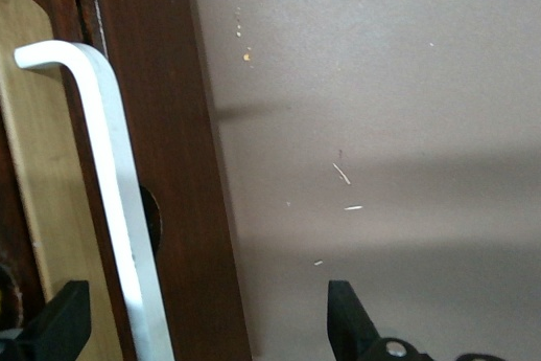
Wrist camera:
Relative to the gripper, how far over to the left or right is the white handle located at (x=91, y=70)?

For the white handle located at (x=91, y=70): 37 millimetres left.

